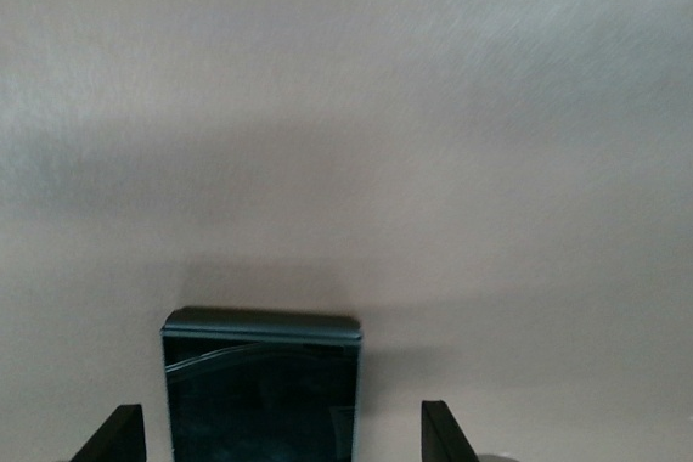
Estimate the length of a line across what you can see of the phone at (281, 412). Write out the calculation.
Actual size ≈ 6.8 cm
Endpoints: (169, 405), (355, 417)
Size in pixels = sqrt((355 - 169)^2 + (417 - 405)^2) = 186 px
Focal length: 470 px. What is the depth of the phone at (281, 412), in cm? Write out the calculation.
Depth = focal length * actual size / size in pixels = 470 * 6.8 / 186 = 17.2 cm
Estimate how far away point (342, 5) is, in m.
0.144
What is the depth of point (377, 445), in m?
0.190
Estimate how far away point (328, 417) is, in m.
0.170
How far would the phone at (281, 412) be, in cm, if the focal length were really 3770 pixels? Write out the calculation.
Depth = focal length * actual size / size in pixels = 3770 * 6.8 / 186 = 137.8 cm
